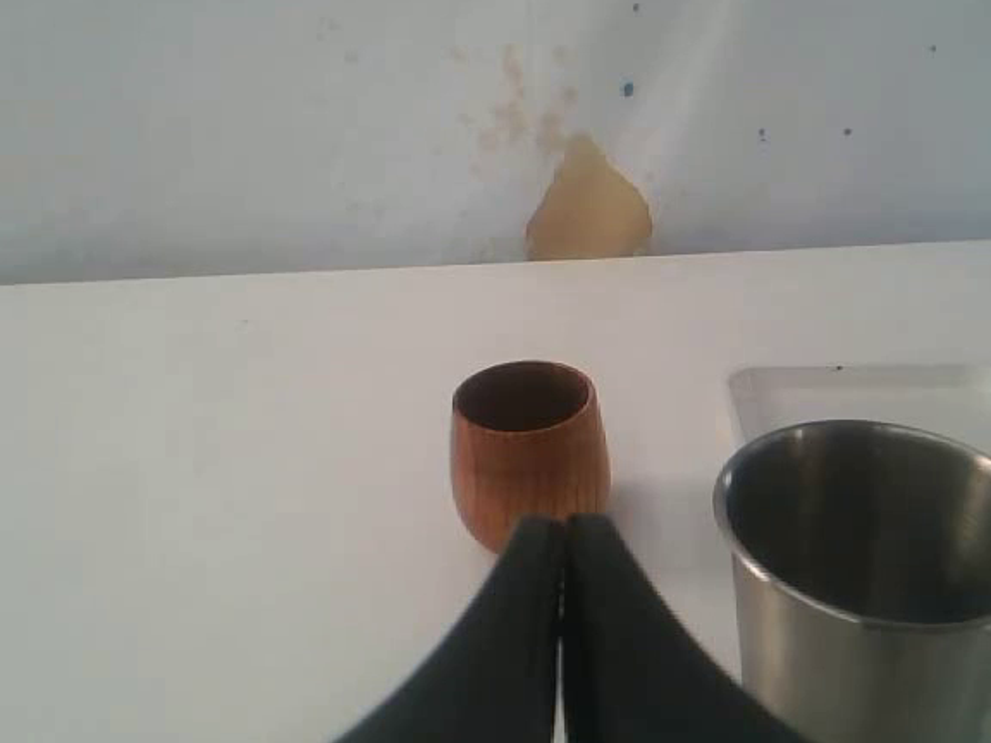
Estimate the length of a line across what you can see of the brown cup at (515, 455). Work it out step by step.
Physical size ~ 6.9 cm
Edge pixels: (452, 465), (605, 443)
Apparent size = sqrt((605 - 452)**2 + (465 - 443)**2) = 155 px
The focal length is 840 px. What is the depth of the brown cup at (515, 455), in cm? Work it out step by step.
Distance from the camera = focal length * physical size / apparent size = 840 * 6.9 / 155 = 37.4 cm
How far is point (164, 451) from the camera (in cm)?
50.0
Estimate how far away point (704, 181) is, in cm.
70.1
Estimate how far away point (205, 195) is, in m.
0.709
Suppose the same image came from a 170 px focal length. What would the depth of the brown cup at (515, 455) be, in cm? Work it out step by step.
Distance from the camera = focal length * physical size / apparent size = 170 * 6.9 / 155 = 7.6 cm
